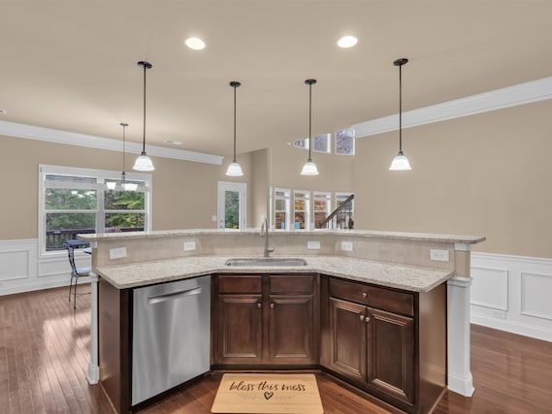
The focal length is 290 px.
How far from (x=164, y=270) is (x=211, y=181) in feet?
17.7

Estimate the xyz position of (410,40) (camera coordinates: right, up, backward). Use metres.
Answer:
(1.07, 1.33, -2.37)

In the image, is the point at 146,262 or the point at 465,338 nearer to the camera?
the point at 465,338

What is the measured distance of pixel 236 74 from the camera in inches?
118

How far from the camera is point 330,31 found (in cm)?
226

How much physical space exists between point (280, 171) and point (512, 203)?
623 centimetres

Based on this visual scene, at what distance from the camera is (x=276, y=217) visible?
899 cm

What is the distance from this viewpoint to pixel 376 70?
288 cm

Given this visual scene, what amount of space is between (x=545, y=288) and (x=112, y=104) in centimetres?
553

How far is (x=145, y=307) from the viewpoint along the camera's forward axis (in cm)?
207

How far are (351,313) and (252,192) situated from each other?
690 cm

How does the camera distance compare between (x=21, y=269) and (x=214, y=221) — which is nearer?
(x=21, y=269)

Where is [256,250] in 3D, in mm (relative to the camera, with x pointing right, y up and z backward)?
(-210, -468, -3165)

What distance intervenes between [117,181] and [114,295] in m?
4.53

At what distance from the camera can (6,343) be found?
303cm

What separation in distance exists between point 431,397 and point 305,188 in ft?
26.0

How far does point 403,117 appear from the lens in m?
4.28

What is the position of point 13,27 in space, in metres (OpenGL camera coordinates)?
(-2.00, 1.37, -2.21)

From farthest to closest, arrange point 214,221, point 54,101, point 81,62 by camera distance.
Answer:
1. point 214,221
2. point 54,101
3. point 81,62

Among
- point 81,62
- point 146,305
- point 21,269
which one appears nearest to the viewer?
point 146,305

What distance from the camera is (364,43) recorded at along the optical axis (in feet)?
7.93

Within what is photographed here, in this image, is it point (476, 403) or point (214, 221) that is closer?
point (476, 403)

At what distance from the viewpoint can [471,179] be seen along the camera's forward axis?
3724 mm
